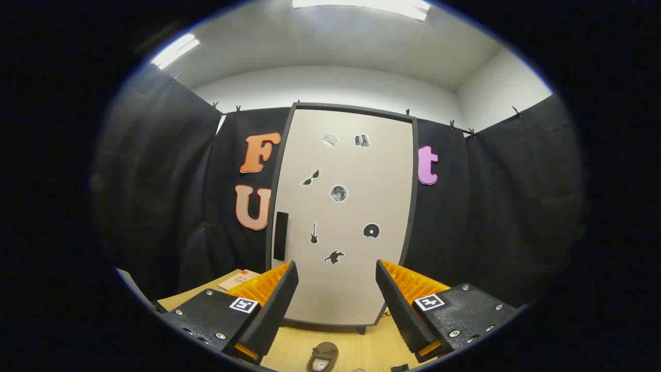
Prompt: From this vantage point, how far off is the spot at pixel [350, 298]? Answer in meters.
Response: 0.389

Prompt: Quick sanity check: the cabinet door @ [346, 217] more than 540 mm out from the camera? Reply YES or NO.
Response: NO.

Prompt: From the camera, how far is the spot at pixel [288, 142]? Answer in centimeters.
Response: 42.7

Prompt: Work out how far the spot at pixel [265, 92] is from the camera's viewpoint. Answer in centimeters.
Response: 122.9

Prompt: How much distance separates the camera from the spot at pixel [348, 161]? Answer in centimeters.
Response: 41.9

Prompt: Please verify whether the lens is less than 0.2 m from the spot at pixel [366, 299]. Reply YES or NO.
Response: NO.

